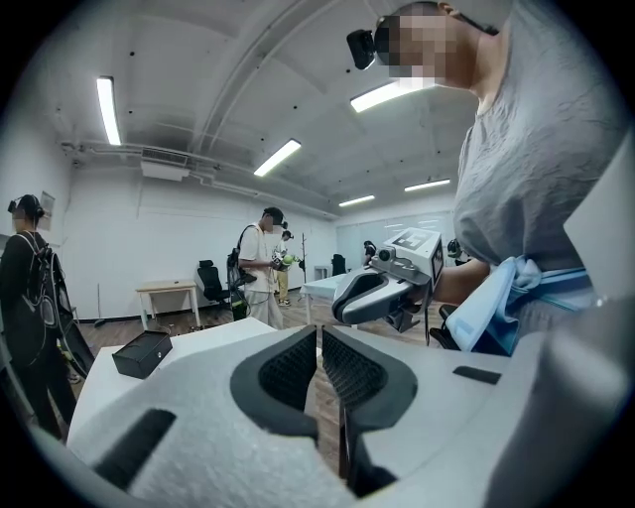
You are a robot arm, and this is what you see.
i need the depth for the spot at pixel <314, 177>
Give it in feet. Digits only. 13.9
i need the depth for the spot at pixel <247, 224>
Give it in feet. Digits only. 11.8
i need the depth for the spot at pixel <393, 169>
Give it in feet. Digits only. 12.4
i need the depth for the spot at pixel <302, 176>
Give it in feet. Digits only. 13.6
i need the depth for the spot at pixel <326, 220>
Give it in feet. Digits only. 19.4
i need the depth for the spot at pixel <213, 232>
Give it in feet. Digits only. 9.8
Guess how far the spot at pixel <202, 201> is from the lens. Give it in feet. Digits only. 9.1
